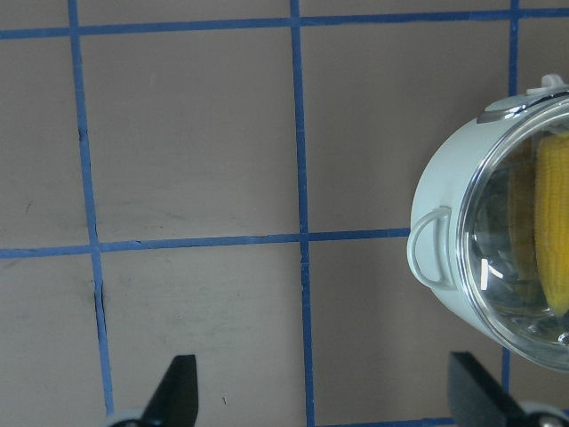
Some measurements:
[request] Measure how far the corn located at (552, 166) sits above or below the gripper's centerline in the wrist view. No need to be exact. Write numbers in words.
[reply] eight centimetres up
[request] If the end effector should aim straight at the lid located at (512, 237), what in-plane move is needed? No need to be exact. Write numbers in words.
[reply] twenty-two centimetres right, one centimetre up
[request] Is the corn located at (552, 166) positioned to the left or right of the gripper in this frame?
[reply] right
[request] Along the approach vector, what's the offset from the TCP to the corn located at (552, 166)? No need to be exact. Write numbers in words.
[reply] twenty-three centimetres
